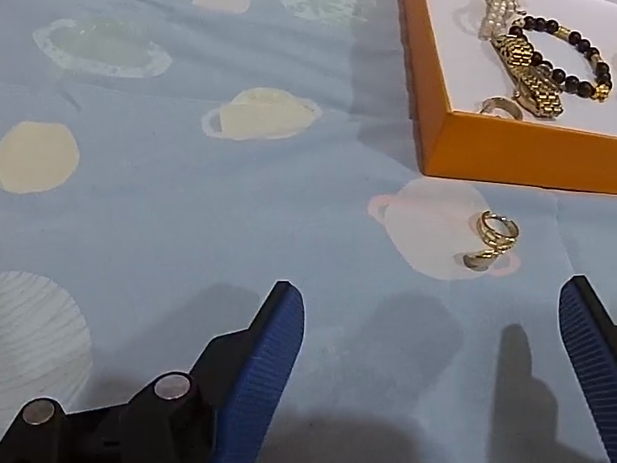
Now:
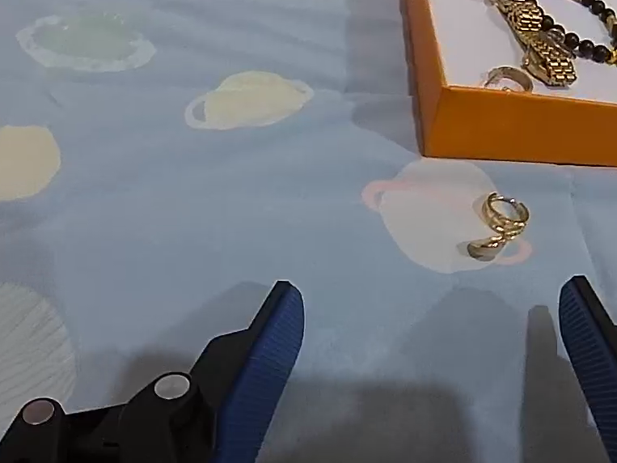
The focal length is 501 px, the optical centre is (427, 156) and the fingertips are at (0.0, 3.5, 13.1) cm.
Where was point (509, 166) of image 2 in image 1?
[500, 187]
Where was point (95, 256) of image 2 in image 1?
[112, 251]
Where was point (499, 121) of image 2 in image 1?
[494, 146]
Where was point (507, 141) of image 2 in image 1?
[500, 164]
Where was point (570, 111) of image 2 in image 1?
[559, 139]
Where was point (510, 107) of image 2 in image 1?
[505, 133]
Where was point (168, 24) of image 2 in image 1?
[182, 38]
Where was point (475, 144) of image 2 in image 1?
[471, 166]
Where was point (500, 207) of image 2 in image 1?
[493, 224]
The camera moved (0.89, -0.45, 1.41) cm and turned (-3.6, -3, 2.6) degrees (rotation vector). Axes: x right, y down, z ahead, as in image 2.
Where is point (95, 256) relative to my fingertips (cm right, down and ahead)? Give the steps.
Same point in image 1: (112, 251)
Lens distortion: too large to triangulate
Depth by eye ≈ 11.7 cm
Right of the camera ≈ -9.4 cm
Down from the camera ≈ 2.9 cm
Offset = (right, down, depth) - fingertips = (-9.4, 2.9, 11.7) - (0.0, 3.5, 13.1) = (-9.4, -0.6, -1.4) cm
Would the fingertips close on that exact spot? no
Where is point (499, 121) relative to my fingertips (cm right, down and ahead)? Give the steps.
Same point in image 1: (494, 146)
Lens distortion: small
Without the rotation = (494, 146) rotated by (3.6, 3, -2.6) degrees = (520, 111)
Disparity in x = 520 - 499 = 21 px
Pixels from centre = 520 - 427 = 93 px
Depth = (focal length × move right - pixels from centre × move ahead) / disparity = (501 × 0.89 - 93 × 1.41) / 21 = (445.89 - 131.13) / 21 = 314.76 / 21 = 15.0 cm
Right of the camera = (x - centre x) × depth / focal length = (499 - 427) × 15.0 / 501 = 2.2 cm
Down from the camera = (y - centre y) × depth / focal length = (121 - 156) × 15.0 / 501 = -1.0 cm
Offset = (right, down, depth) - fingertips = (2.2, -1.0, 15.0) - (0.0, 3.5, 13.1) = (2.2, -4.5, 1.9) cm
Would the fingertips close on that exact spot? no
